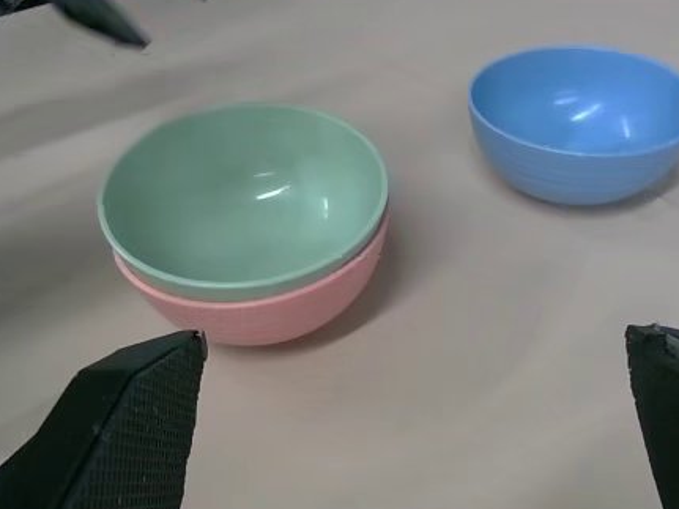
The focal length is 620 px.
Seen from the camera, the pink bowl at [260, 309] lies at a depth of 0.246 meters.
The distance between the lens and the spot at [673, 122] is 0.364 meters.
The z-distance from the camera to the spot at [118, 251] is 0.256 meters.
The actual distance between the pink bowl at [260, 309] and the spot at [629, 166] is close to 0.195 meters.
